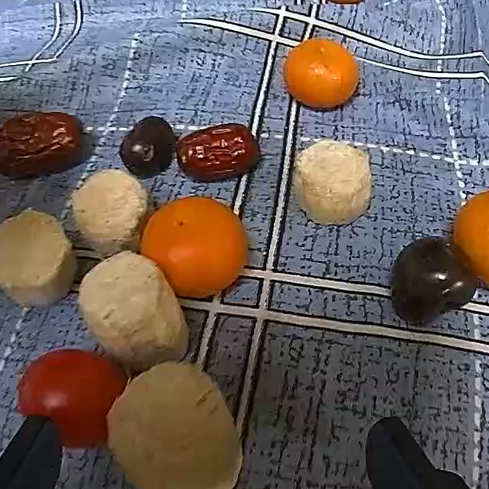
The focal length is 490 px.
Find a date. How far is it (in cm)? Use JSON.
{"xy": [217, 152], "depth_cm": 17.8}
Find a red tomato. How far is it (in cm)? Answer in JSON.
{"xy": [71, 386], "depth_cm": 12.4}
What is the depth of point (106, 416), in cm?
12.4
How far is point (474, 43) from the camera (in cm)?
20.2
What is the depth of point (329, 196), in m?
0.160
